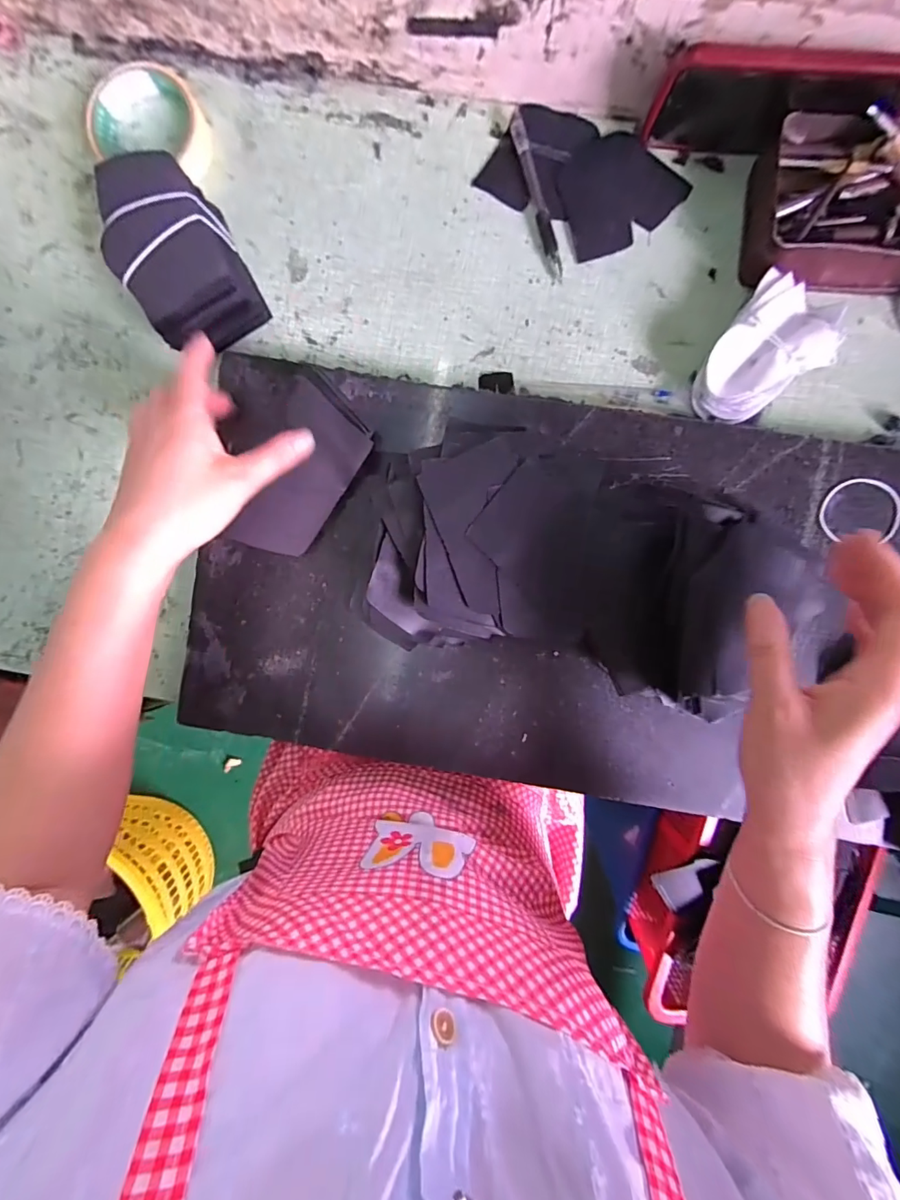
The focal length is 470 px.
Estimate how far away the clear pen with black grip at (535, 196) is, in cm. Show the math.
Edges: (513, 111), (558, 282)
Actual span ≈ 13.7 cm
Apparent span = √((558 − 513)² + (282 − 111)²) = 177 px
Distance from the camera = focal length × actual span / apparent span = 470 × 13.7 / 177 = 36.4 cm
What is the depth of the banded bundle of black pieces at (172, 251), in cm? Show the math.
Edges: (110, 158), (230, 347)
Actual span ≈ 17.0 cm
Apparent span = √((230 − 110)² + (347 − 158)²) = 224 px
Distance from the camera = focal length × actual span / apparent span = 470 × 17.0 / 224 = 35.7 cm
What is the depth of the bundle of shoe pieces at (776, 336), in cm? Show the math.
Edges: (803, 283), (704, 420)
Actual span ≈ 12.6 cm
Apparent span = √((803 − 704)² + (420 − 283)²) = 169 px
Distance from the camera = focal length × actual span / apparent span = 470 × 12.6 / 169 = 35.0 cm
